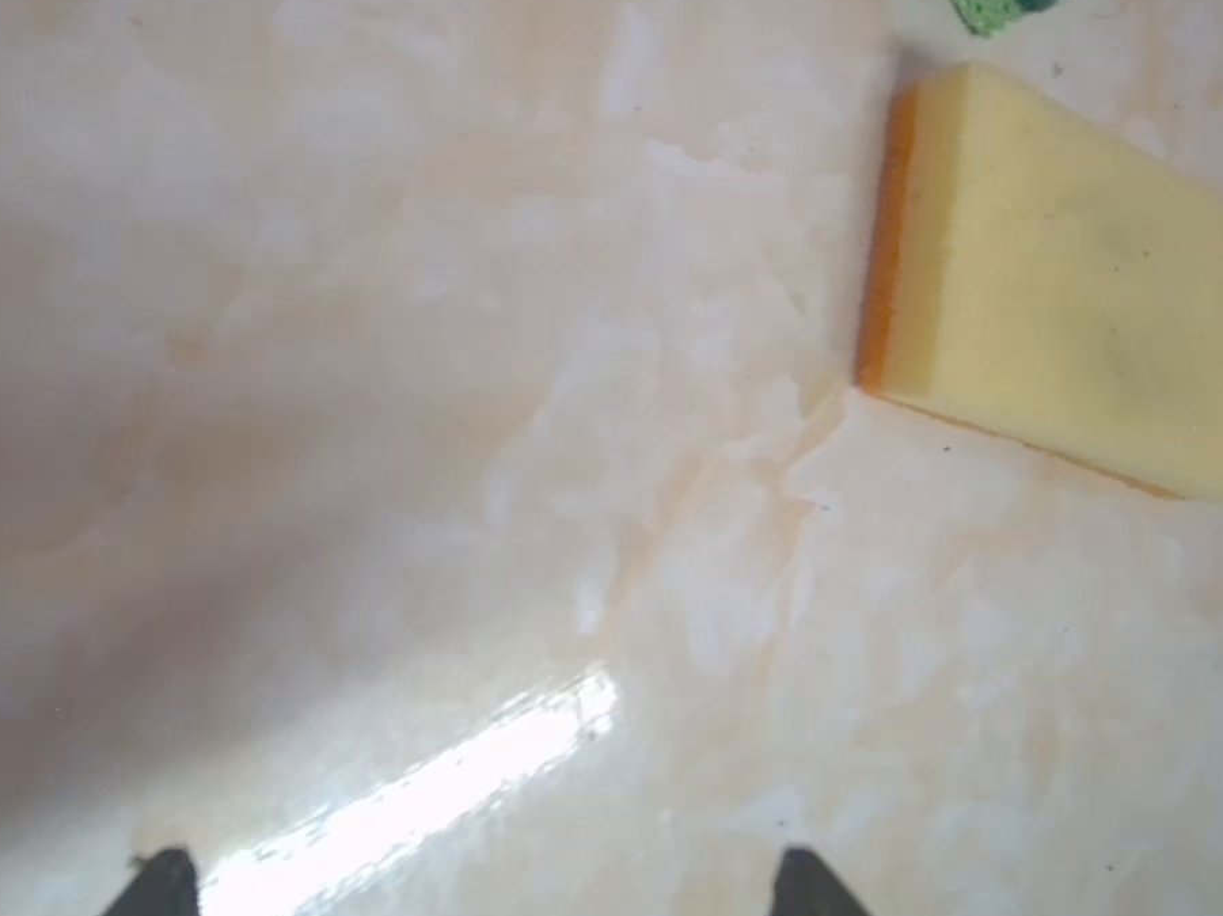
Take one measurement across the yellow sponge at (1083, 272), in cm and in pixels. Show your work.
Real size ≈ 7.2 cm
Edge pixels: (1027, 441), (1126, 144)
Apparent size = √((1126 − 1027)² + (441 − 144)²) = 313 px
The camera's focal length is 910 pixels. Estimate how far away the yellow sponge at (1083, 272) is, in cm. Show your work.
Depth = focal length × real size / apparent size = 910 × 7.2 / 313 = 20.9 cm
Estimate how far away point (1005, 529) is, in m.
0.222
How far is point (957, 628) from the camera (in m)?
0.214
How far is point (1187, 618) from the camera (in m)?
0.248
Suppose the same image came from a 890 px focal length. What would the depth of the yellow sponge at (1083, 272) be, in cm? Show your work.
Depth = focal length × real size / apparent size = 890 × 7.2 / 313 = 20.5 cm
